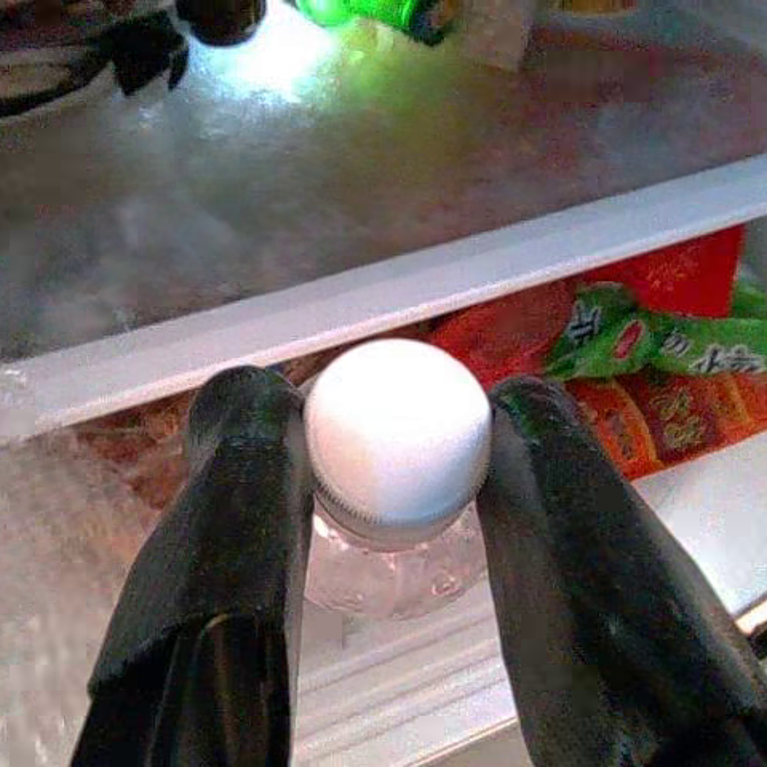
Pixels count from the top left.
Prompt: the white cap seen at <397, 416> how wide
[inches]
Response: Approximately 1.0 inches.

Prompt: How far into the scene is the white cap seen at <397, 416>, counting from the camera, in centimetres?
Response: Approximately 8.7 centimetres.

